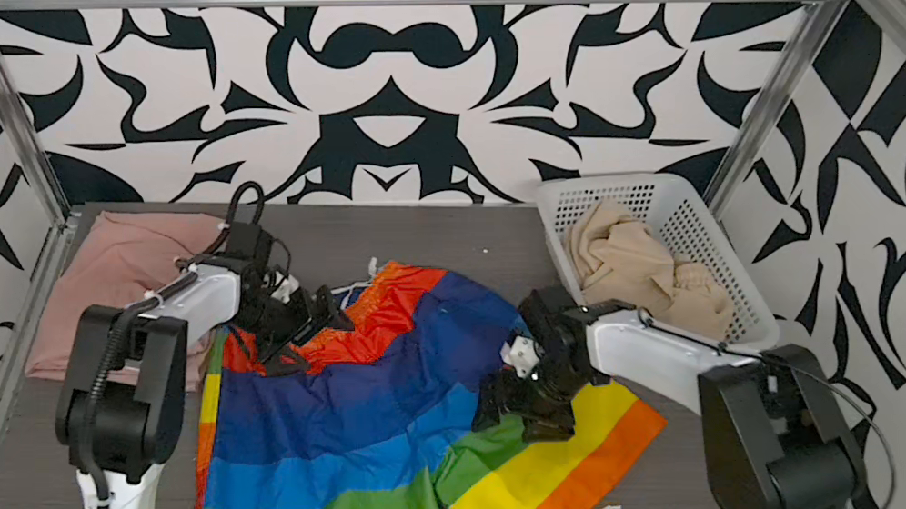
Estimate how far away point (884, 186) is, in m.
0.88
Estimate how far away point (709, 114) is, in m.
1.15
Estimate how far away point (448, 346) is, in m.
1.03
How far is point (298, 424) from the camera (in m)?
0.95
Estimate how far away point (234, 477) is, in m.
0.91
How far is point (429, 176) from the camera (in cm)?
125.4
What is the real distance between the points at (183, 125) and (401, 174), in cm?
38.7
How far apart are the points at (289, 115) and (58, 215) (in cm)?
48.3
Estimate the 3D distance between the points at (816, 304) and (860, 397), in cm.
14.9
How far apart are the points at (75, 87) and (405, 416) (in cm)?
72.7
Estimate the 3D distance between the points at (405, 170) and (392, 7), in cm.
30.9
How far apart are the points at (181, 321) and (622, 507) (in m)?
0.63
